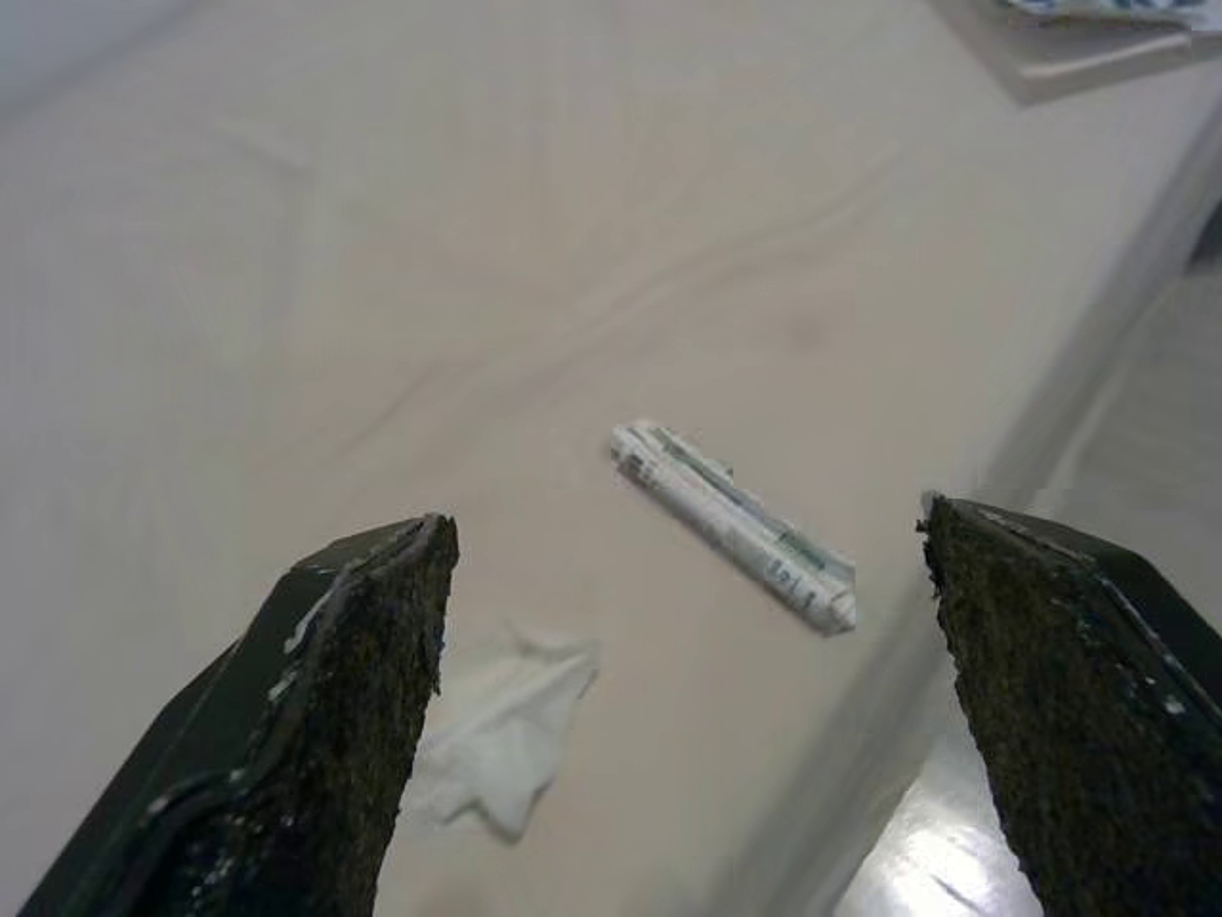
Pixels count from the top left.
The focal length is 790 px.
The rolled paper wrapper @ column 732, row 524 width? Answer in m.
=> roughly 0.029 meters
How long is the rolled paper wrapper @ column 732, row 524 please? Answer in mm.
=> roughly 154 millimeters
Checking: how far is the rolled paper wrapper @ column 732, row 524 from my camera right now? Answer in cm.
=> roughly 37.9 centimeters
